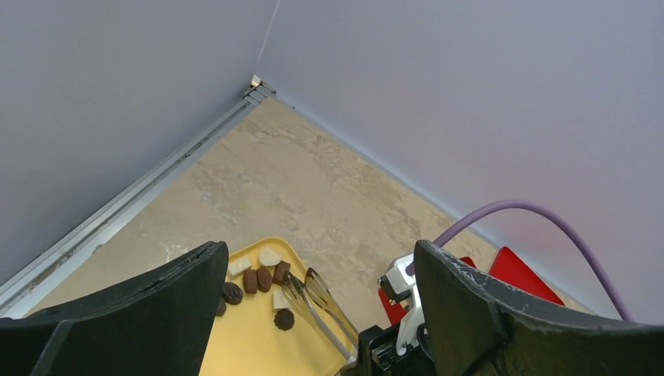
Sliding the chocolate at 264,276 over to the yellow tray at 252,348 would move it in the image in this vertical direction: down.
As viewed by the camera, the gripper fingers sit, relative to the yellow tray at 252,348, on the right.
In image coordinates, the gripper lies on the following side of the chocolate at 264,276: right.
